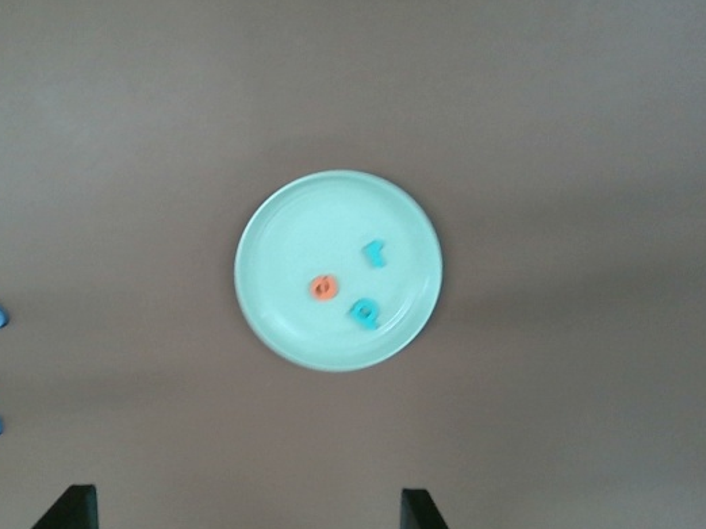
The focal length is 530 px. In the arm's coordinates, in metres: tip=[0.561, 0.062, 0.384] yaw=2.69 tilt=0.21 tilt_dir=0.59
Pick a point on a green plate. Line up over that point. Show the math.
Green plate: pixel (286, 256)
Spot straight below the gripper: (313, 258)
Error right in the picture ≈ -0.029 m
Error up in the picture ≈ 0.002 m
Picture right, in the arm's axes = (cos(yaw), sin(yaw)) = (cos(2.69), sin(2.69)) = (-0.900, 0.436)
Picture up, in the arm's axes = (-sin(yaw), cos(yaw)) = (-0.436, -0.900)
Move = error right · picture right + error up · picture up = -0.029 · (-0.900, 0.436) + 0.002 · (-0.436, -0.900) = (0.025, -0.014) m
Target = tip + move = (0.561, 0.062) + (0.025, -0.014) = (0.586, 0.048) m
Distance to move = √(0.025² + (-0.014)²) = 0.029 m
Lined up before the move (within 0.02 m)? 0.029 ≥ 0.02, so no
